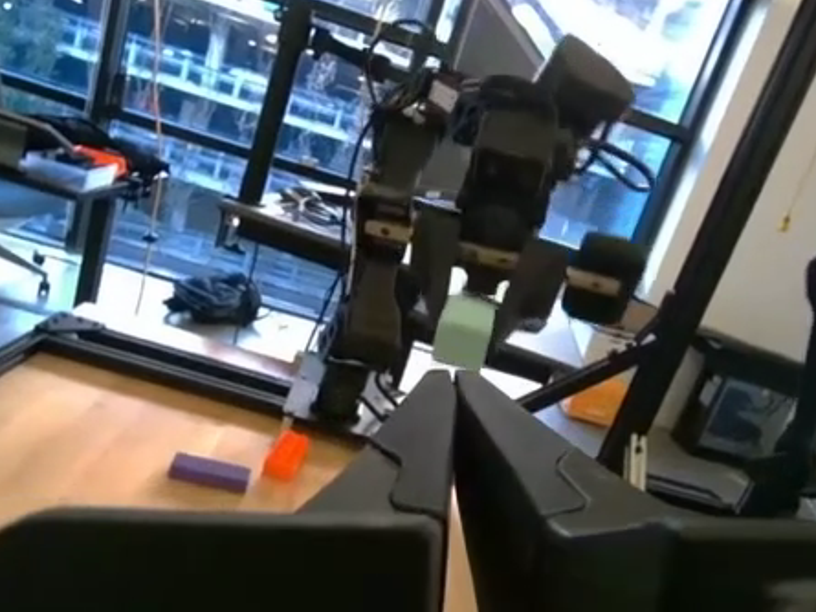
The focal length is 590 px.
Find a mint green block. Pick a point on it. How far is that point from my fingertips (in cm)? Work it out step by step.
Where the fingertips would meet: at (452, 396), depth ≈ 11.0 cm
Mint green block: at (468, 314), depth ≈ 40.1 cm
Forward = object depth − fingertip depth = 40.1 − 11.0 = 29.1 cm
Right of the fingertips ≈ 3.8 cm
Down from the fingertips ≈ -0.5 cm
Straight-line distance = √(forward² + right² + down²) = √(29.1² + 3.8² + (-0.5)²) = 29.4 cm
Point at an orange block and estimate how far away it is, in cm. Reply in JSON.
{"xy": [288, 453], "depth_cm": 64.8}
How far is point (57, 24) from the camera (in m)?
3.223
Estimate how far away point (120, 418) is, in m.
0.638
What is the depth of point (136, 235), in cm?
334.0
